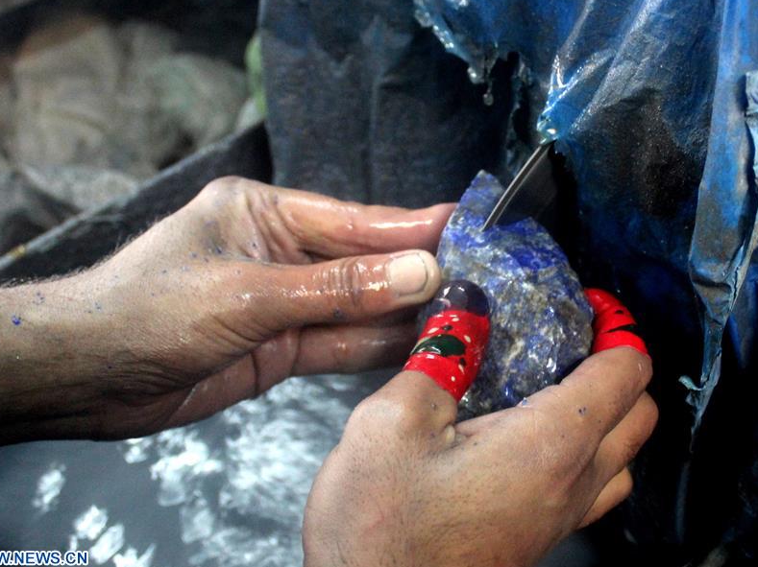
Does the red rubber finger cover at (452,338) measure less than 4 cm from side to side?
yes

